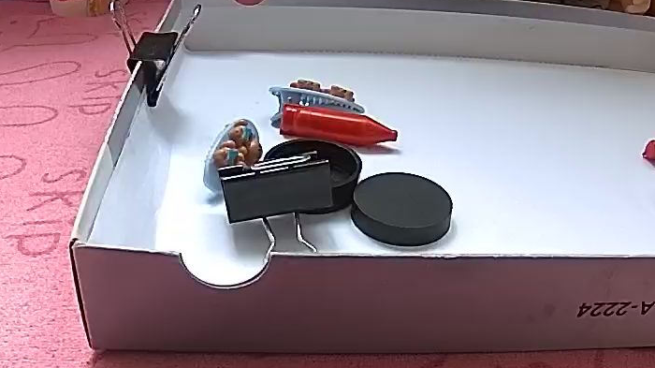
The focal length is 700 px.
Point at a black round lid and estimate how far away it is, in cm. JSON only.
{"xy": [395, 208], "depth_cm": 22.6}
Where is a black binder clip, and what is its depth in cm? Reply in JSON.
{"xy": [151, 55], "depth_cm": 26.3}
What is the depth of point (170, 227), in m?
0.224
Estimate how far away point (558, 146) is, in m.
0.280
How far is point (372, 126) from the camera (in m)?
0.266
